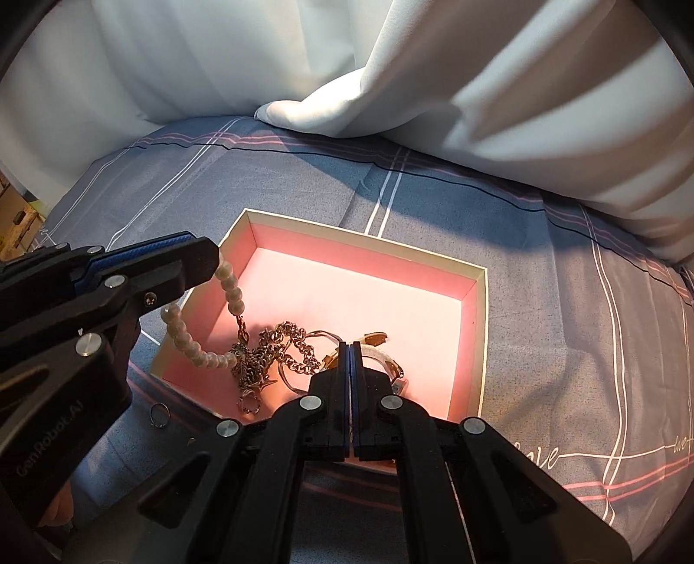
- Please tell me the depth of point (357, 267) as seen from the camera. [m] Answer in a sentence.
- Measured from the camera, point (357, 267) is 0.223 m away.
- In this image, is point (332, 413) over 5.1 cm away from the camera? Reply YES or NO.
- YES
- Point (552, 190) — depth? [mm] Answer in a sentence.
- Along the camera's viewing axis, point (552, 190) is 265 mm out.
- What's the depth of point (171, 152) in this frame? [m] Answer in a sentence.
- Point (171, 152) is at a depth of 0.360 m.
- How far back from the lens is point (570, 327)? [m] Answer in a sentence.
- From the lens, point (570, 327) is about 0.186 m away.
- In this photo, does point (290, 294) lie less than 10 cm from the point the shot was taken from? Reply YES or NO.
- NO
